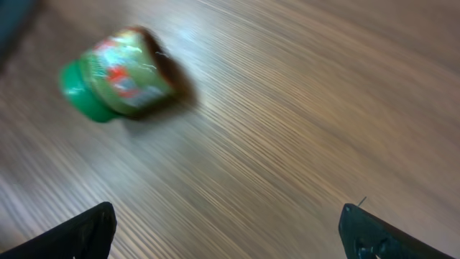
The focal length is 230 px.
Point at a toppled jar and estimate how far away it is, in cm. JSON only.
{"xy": [116, 83], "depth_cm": 19.8}
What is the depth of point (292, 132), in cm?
21.9
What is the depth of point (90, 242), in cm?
7.8
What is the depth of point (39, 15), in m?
0.317
